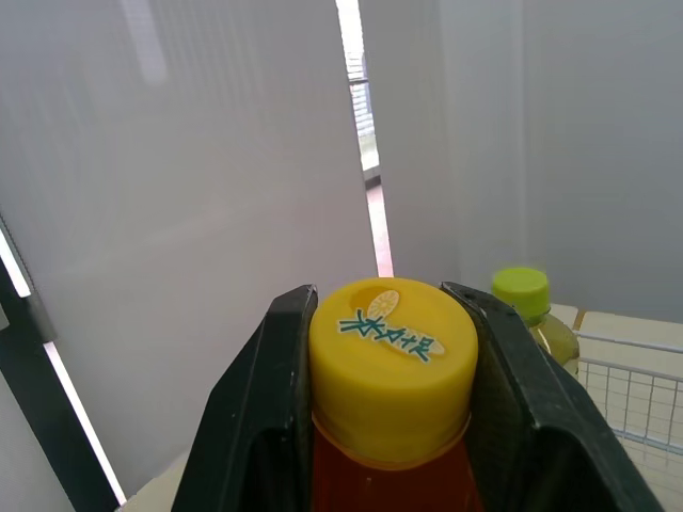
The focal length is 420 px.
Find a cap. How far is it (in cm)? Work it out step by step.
Location: (392, 344)
Opposite edges: (393, 278), (393, 462)
Size in the image = 462 − 278 = 184 px
True size ≈ 3.4 cm
Distance from the camera = focal length × true size / size in the image = 420 × 3.4 / 184 = 7.8 cm
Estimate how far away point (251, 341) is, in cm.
7.2
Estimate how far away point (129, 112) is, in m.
0.54
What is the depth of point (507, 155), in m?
0.85
